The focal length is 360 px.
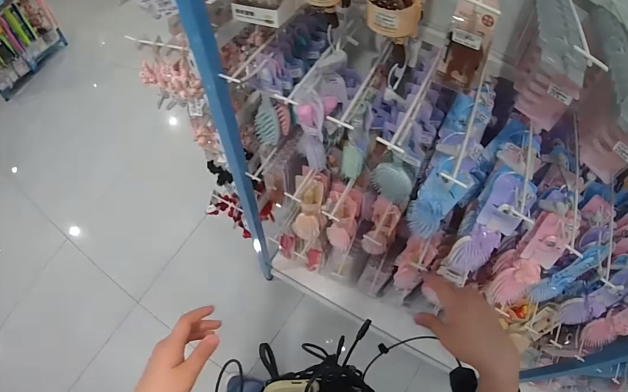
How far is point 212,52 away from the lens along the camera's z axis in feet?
1.68

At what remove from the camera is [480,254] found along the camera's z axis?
0.64 metres

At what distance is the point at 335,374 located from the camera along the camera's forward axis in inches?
19.28

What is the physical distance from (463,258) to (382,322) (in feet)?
2.28

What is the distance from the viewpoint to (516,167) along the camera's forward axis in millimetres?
508

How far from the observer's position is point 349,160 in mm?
713

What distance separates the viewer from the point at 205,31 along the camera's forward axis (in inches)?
18.57

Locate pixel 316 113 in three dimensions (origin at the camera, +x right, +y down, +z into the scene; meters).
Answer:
(0.008, -0.146, 0.625)

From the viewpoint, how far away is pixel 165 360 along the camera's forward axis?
0.31 metres

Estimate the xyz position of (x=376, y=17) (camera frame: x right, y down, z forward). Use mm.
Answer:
(86, -212, 388)

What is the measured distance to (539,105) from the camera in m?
0.40

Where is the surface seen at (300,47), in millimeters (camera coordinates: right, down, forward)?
(-18, -314, 715)

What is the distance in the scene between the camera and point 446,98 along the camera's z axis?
63.2 centimetres
